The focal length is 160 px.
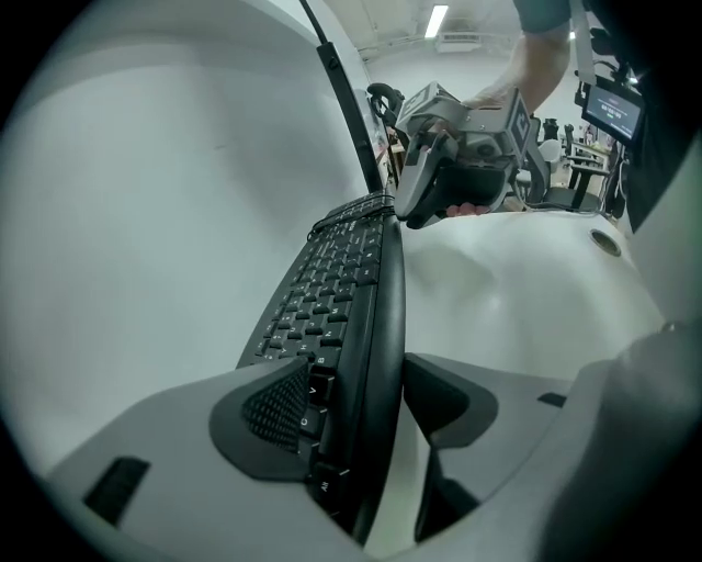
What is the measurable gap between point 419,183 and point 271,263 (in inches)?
16.93

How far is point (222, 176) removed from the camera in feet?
0.973

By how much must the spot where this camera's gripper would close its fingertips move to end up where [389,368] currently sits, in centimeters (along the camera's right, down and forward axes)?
(1.6, 0.4, -1.4)

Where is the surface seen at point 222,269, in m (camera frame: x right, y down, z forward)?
(-0.291, -0.020, 0.316)

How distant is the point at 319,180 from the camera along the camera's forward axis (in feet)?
2.191

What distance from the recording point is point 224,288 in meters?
0.320

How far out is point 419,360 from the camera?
0.087 m

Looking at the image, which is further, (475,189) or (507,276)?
(507,276)

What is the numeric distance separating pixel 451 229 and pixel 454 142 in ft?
0.496

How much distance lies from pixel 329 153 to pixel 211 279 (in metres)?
0.818

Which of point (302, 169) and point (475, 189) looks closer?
point (475, 189)

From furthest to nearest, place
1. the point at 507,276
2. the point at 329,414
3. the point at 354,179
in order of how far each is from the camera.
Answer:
the point at 354,179 > the point at 507,276 > the point at 329,414

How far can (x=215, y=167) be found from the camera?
0.906ft

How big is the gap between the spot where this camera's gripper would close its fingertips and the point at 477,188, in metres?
0.191

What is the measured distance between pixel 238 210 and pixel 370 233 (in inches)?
14.71

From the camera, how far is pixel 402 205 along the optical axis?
0.558ft

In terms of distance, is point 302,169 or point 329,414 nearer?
point 329,414

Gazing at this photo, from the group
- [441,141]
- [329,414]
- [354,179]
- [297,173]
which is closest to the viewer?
[329,414]

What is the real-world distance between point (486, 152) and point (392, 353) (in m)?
0.204

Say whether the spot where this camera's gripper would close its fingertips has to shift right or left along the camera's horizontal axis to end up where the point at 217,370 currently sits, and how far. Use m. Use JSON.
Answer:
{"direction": "left", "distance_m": 0.306}

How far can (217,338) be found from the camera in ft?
0.965

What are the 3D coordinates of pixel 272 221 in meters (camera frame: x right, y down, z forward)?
(-0.237, -0.171, 0.452)

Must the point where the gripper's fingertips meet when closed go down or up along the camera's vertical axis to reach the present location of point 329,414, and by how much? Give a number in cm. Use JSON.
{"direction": "down", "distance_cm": 3.2}

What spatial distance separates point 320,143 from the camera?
2.203 ft

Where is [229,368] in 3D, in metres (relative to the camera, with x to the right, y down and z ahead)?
(-0.287, 0.211, 0.308)

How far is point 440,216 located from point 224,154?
0.492 metres

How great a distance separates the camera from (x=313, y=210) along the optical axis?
62.9 centimetres
